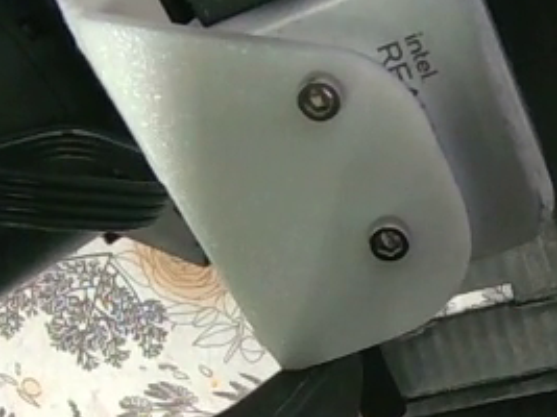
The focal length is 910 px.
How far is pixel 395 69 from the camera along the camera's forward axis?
0.350 feet

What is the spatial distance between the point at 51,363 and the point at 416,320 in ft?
0.856

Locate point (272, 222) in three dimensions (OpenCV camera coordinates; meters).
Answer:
(0.000, 0.002, 0.116)

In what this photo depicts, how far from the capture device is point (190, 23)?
4.32 inches

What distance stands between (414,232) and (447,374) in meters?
0.057

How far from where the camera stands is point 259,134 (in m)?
0.110

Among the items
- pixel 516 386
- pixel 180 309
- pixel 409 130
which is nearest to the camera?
pixel 409 130

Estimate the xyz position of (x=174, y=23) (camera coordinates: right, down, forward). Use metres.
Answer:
(-0.011, -0.021, 0.108)

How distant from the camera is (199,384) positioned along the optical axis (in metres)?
0.338

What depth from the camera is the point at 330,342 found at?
0.125 metres

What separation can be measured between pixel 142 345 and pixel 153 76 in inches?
9.61

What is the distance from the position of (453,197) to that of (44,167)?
0.083 m

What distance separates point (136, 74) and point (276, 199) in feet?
0.070

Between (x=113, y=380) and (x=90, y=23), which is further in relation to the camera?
(x=113, y=380)

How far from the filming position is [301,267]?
0.119 m

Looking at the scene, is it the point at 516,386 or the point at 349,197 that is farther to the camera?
the point at 516,386

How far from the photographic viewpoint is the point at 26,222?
16.8cm

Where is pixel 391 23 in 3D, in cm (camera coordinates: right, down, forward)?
(1.3, -2.1, 10.4)

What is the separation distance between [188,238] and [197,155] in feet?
0.232

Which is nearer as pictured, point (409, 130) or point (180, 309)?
point (409, 130)

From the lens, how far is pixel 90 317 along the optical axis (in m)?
0.347

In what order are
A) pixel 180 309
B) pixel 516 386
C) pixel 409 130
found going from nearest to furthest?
pixel 409 130 → pixel 516 386 → pixel 180 309

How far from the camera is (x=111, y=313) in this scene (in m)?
0.342
